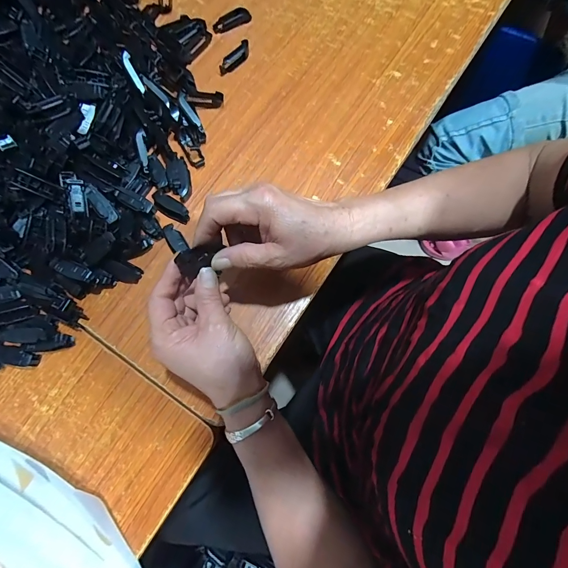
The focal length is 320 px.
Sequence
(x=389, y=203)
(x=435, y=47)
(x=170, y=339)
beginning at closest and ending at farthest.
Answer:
(x=170, y=339), (x=389, y=203), (x=435, y=47)

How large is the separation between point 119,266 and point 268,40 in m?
0.373

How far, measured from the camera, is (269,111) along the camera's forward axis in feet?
1.371

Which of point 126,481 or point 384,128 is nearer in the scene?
point 126,481

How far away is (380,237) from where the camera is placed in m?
0.287

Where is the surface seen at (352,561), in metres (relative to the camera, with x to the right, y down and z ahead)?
(0.054, 0.219, 0.250)

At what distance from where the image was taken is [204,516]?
42.3cm

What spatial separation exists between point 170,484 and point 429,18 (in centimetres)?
66.7

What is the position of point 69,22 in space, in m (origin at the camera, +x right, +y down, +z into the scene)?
(-0.300, -0.364, 0.434)

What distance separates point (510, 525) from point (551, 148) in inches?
12.03

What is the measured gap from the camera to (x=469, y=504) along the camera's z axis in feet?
0.599

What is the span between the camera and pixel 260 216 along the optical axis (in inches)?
9.91

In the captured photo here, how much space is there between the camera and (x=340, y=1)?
17.97 inches

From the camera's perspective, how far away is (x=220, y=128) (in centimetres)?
41.2

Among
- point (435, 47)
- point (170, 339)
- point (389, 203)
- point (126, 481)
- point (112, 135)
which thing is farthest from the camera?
point (435, 47)

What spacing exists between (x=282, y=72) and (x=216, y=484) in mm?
570

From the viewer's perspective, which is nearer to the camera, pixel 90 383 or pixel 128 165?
pixel 90 383

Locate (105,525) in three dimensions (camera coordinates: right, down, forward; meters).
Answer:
(-0.169, 0.229, 0.295)

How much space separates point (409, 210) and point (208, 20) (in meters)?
0.409

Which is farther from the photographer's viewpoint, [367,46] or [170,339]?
[367,46]

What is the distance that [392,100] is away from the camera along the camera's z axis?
41.7 cm

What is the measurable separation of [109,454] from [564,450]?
368 mm

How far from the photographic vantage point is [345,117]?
414mm
